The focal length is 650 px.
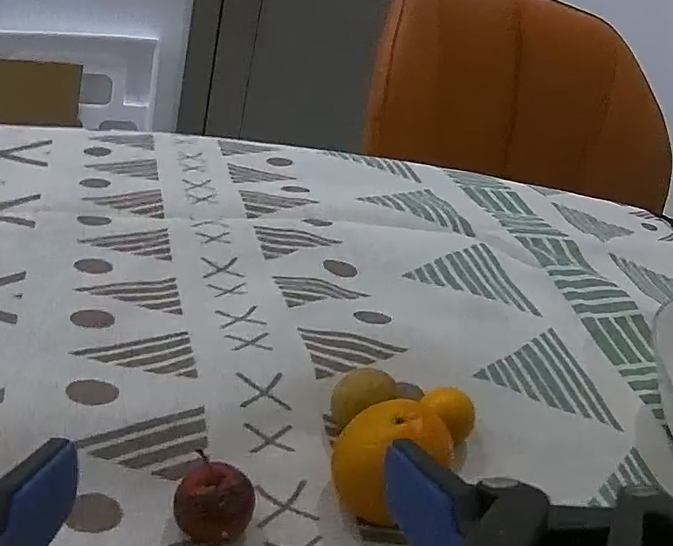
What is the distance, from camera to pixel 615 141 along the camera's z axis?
830mm

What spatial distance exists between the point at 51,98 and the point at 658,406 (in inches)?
61.44

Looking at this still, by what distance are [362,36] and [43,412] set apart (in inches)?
63.27

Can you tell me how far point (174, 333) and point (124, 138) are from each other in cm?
23.0

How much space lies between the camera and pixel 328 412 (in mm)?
249

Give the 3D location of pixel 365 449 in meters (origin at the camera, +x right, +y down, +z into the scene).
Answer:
(0.010, 0.056, 0.203)

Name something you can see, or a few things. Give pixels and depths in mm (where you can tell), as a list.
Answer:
- orange chair (511, 88): 800 mm
- greenish-brown fruit (363, 398)
- small red apple (215, 502): 184 mm
- large orange (385, 454)

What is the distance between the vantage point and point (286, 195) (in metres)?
0.408

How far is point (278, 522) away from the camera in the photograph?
0.202 metres

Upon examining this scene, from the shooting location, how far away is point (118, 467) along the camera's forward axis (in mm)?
199

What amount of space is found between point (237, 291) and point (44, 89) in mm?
1435

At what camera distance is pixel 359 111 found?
175.5 cm

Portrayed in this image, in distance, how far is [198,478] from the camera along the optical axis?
188 millimetres

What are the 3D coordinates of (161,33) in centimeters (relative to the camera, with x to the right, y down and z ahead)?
(-42.8, -61.3, 152.7)

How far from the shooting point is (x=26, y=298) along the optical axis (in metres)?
0.259

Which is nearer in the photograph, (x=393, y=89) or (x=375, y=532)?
(x=375, y=532)

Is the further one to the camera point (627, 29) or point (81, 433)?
point (627, 29)

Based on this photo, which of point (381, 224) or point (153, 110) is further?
point (153, 110)
